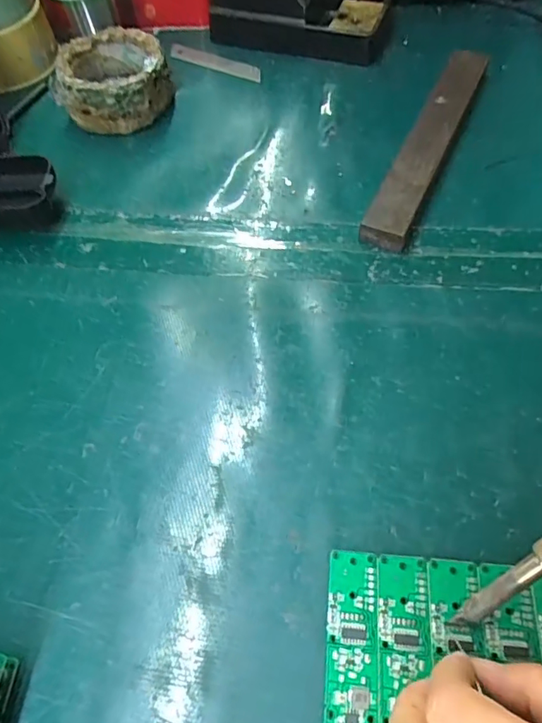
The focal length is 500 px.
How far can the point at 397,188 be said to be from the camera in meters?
0.337

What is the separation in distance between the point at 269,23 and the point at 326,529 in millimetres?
414

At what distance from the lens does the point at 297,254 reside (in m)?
0.330

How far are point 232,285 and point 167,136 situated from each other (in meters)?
0.159

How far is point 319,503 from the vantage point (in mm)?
250

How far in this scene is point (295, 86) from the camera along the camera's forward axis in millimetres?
418

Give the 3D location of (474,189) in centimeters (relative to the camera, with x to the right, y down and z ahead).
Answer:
(14.2, -12.0, 35.1)

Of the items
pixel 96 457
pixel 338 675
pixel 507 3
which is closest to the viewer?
pixel 338 675

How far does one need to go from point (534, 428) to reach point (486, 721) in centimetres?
15.4

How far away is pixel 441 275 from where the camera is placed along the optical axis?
315mm

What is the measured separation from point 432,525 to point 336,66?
0.381 meters

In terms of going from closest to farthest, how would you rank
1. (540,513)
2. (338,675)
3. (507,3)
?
(338,675)
(540,513)
(507,3)

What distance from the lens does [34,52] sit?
0.425m

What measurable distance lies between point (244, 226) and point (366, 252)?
8.6 cm

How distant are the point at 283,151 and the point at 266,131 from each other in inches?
1.03

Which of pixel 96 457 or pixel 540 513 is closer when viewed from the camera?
pixel 540 513

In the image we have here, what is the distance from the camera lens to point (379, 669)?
0.204 m

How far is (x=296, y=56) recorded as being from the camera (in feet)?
1.456

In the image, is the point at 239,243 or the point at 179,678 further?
the point at 239,243

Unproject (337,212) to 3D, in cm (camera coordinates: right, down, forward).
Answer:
(4.6, -10.3, 34.8)

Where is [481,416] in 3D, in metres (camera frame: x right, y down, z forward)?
(0.112, 0.029, 0.267)

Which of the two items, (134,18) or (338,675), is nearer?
(338,675)

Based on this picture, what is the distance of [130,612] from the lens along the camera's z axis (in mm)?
231
